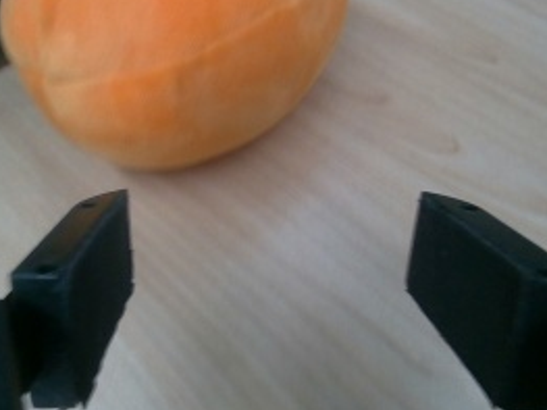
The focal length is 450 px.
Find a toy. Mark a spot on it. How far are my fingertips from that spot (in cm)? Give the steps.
Where the fingertips would meet: pixel (261, 227), depth ≈ 11.2 cm
Toy: pixel (181, 46), depth ≈ 14.8 cm
Forward = object depth - fingertip depth = 14.8 - 11.2 = 3.6 cm
Right of the fingertips ≈ -2.3 cm
Down from the fingertips ≈ -5.7 cm
Total distance = √(forward² + right² + down²) = √(3.6² + (-2.3)² + (-5.7)²) = 7.1 cm
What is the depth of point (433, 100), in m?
0.226
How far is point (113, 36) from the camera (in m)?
0.148
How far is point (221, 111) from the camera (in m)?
0.166
